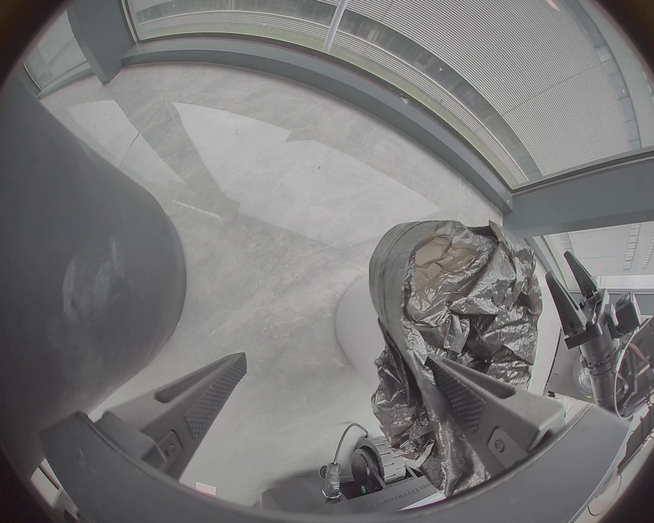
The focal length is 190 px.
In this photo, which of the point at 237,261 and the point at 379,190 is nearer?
the point at 237,261

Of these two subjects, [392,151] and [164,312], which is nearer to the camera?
[164,312]

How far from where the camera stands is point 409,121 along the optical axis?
0.347m

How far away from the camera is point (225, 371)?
68mm

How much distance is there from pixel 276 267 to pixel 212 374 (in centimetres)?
24.7

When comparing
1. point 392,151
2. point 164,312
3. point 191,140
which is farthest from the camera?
point 392,151

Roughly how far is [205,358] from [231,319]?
8.8 centimetres

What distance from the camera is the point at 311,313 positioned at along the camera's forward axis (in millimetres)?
315

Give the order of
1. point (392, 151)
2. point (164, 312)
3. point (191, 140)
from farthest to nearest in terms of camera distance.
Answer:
point (392, 151) > point (191, 140) > point (164, 312)

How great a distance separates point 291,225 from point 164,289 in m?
0.215

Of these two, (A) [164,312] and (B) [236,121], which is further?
(B) [236,121]

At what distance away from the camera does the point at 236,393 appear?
0.275m

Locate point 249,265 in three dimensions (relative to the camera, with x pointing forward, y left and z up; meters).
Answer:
(0.292, 0.128, -0.007)

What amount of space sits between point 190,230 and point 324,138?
30.0 centimetres

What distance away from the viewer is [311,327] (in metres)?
0.314

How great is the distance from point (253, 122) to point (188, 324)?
385mm

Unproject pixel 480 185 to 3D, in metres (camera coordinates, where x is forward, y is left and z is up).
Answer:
(0.428, -0.457, 0.229)

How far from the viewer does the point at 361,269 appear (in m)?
0.341

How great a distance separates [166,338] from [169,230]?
0.577 feet

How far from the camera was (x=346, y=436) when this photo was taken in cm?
31.7

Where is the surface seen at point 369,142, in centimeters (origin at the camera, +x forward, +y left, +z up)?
(35.5, -9.0, 25.7)

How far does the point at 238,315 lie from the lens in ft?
0.933

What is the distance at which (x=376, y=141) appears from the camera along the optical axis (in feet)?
1.182
